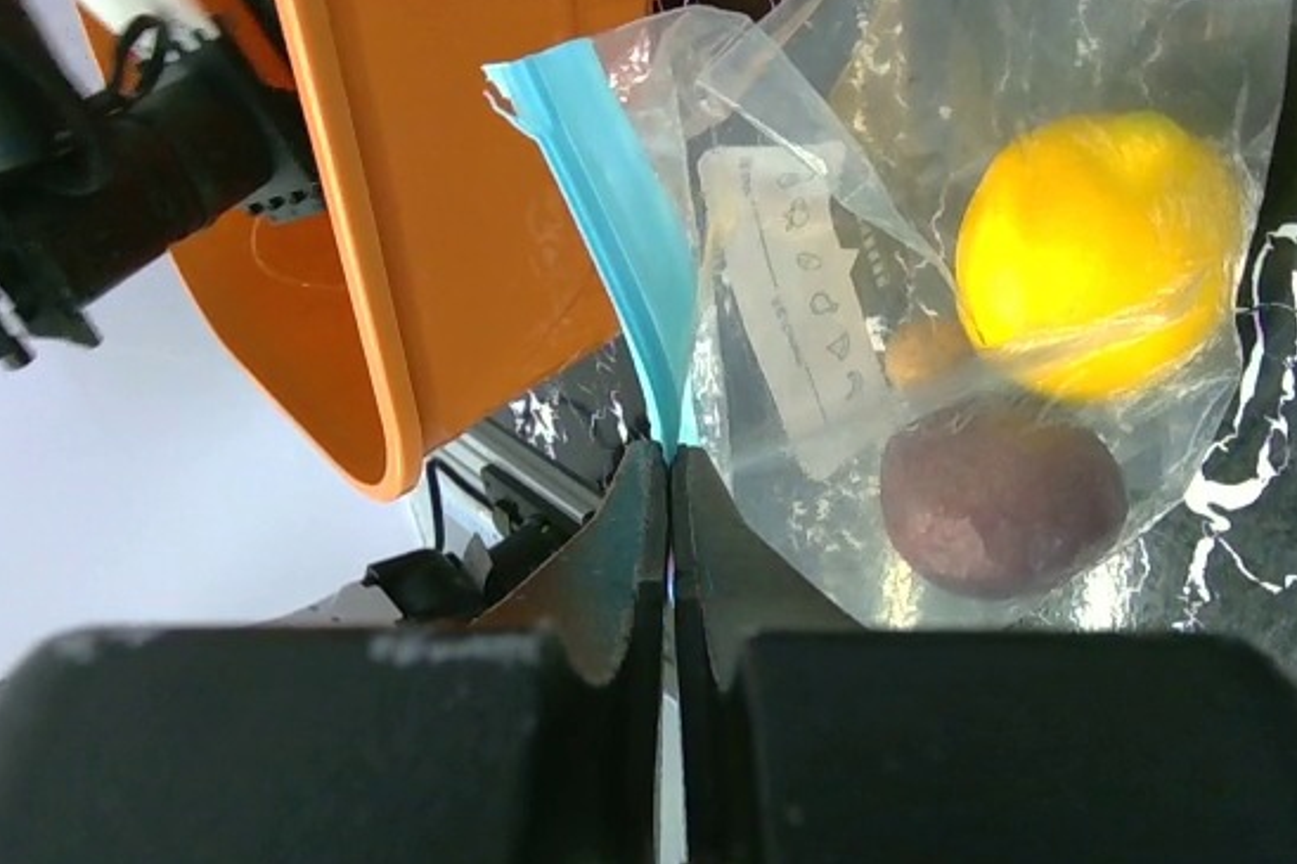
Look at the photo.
Edge to edge, the yellow fruit spans 6.7 cm.
The camera is separated from the yellow fruit by 21.5 cm.
